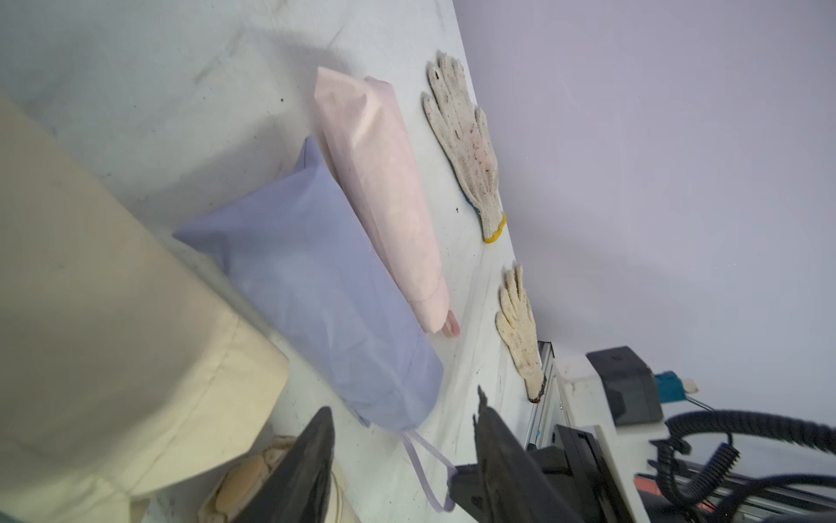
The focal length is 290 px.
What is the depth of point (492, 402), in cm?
38.5
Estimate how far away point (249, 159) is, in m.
0.16
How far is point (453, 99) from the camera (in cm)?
35.3
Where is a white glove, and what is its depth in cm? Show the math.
Pixel: (457, 120)
Endpoints: (431, 62), (505, 221)
Size in the image = √((505 − 431)² + (221 − 62)²) = 175 px
Actual size ≈ 22.5 cm
Distance from the camera = focal length × actual size ÷ size in the image = 290 × 22.5 ÷ 175 = 37.3 cm
